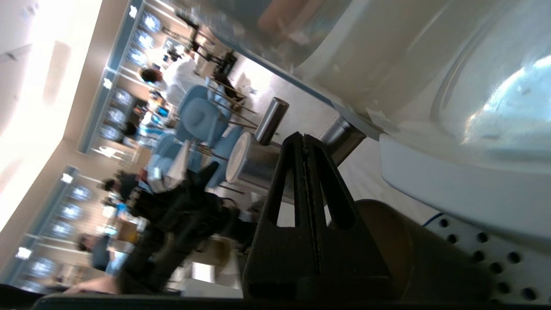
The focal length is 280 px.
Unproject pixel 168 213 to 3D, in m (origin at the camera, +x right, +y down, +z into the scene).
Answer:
(-0.262, 0.141, 0.672)

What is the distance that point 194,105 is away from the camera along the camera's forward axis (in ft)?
9.319

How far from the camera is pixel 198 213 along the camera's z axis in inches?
26.84

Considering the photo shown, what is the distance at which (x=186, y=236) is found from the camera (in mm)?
718

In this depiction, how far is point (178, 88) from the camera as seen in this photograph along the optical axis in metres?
3.786

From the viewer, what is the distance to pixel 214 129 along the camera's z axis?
8.992 feet

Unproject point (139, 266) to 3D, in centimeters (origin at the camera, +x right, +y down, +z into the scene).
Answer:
(-37.9, 30.8, 76.2)

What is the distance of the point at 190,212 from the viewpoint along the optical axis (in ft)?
2.235

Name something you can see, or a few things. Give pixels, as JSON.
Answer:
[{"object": "steel tap", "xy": [254, 162]}, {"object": "cup", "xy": [430, 258]}]

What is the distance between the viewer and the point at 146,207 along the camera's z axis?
0.663 m

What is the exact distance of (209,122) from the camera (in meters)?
2.795
